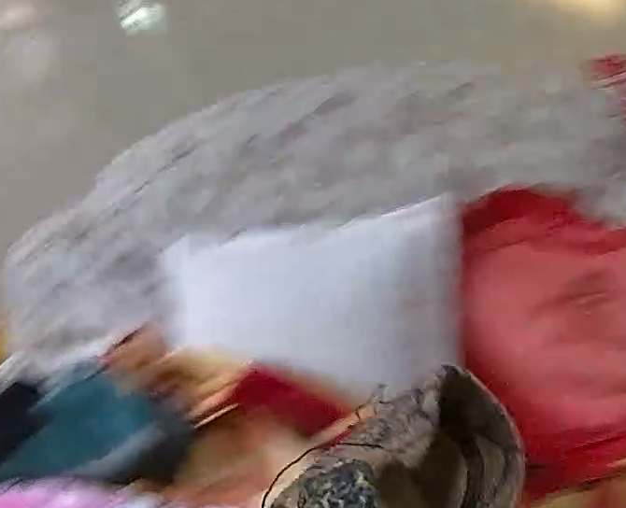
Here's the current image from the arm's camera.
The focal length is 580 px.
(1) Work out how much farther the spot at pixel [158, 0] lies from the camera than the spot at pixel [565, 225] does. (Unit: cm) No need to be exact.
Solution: 33cm
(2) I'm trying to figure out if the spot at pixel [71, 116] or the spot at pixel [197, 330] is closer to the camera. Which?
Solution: the spot at pixel [197, 330]
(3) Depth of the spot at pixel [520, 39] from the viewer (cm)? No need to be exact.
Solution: 96cm
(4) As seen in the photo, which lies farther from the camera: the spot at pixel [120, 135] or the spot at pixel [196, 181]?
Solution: the spot at pixel [120, 135]
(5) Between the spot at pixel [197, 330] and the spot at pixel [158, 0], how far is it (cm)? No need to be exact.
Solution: 71cm
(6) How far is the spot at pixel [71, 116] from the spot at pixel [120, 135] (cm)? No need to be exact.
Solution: 13cm
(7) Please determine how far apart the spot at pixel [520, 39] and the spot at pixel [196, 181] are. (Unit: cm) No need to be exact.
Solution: 63cm
